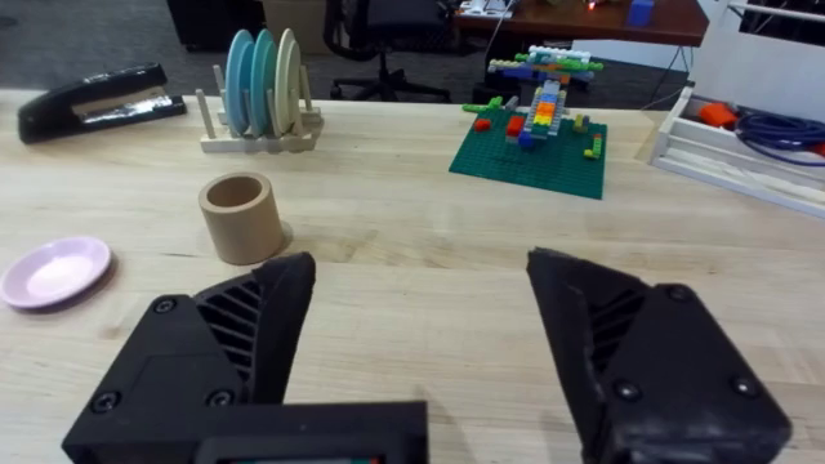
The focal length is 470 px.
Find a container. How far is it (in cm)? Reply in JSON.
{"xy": [239, 215], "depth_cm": 37.3}
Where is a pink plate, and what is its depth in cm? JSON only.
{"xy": [54, 272], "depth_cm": 39.1}
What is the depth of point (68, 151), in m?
0.546
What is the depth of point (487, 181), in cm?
50.1
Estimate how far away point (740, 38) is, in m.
0.509
